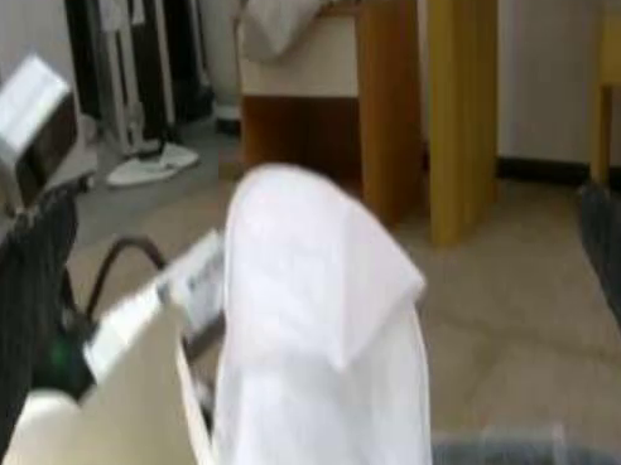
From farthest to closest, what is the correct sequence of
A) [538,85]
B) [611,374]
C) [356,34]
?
[538,85] → [356,34] → [611,374]

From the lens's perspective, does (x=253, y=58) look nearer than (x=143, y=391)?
No

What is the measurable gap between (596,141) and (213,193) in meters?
1.120

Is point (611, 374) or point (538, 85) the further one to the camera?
point (538, 85)

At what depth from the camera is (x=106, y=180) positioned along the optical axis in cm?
222.9

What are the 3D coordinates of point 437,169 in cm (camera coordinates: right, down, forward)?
(29.8, -11.1, 146.6)

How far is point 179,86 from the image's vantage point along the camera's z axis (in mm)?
2792

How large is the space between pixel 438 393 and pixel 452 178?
0.566m

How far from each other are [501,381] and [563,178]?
863 millimetres

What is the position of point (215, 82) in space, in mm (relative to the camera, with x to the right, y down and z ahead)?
(-435, -512, 2777)

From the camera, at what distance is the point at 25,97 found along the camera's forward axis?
0.275m

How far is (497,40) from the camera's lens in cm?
170.4

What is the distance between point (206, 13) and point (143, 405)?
2.695 meters

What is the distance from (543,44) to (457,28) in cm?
39.6

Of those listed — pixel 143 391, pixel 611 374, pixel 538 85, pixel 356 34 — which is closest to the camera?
pixel 143 391

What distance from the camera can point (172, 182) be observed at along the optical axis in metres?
2.155

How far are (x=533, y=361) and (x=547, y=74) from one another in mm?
877

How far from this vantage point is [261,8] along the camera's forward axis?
151.1 centimetres

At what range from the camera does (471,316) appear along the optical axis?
1.208 m

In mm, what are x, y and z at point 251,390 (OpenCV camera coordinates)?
(-19, 38, 197)

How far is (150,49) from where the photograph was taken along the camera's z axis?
2434 mm

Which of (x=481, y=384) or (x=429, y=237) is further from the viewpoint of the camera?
(x=429, y=237)

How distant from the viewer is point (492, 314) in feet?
3.965
